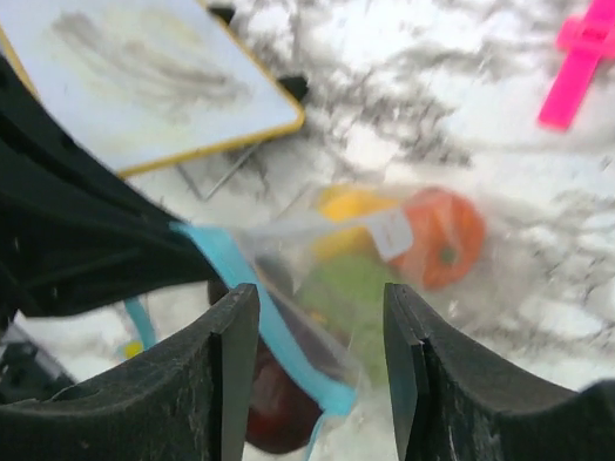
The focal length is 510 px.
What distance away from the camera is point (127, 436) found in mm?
59

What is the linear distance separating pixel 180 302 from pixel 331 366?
13.14 inches

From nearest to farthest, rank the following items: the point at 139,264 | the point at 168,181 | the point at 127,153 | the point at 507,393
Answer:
the point at 507,393 → the point at 139,264 → the point at 127,153 → the point at 168,181

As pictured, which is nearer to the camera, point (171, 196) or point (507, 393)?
point (507, 393)

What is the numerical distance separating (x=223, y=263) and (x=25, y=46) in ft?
1.254

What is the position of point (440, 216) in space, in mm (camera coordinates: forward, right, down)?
(364, 97, -10)

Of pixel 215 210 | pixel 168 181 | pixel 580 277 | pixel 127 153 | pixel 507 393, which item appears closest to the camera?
pixel 507 393

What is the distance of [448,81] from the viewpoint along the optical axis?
454 millimetres

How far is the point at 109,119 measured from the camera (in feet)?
1.427

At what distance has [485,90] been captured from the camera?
0.437 m

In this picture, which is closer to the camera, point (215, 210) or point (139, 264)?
point (139, 264)

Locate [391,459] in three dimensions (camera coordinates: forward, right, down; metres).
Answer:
(0.401, 0.067, 0.183)

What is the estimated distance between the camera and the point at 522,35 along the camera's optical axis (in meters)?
0.433

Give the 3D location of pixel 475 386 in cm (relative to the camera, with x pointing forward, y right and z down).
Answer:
(7.2, 2.4, 2.3)

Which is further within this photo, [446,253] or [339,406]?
[446,253]

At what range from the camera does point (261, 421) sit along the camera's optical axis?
0.968 ft

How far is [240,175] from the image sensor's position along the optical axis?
536 mm

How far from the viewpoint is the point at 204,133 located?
445 mm

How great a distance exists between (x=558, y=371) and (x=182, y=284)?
0.285 m

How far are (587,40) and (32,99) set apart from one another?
1.306 feet

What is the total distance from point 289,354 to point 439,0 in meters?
0.401

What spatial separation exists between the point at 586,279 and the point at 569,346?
5.2 centimetres

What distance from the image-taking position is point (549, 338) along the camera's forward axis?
369mm
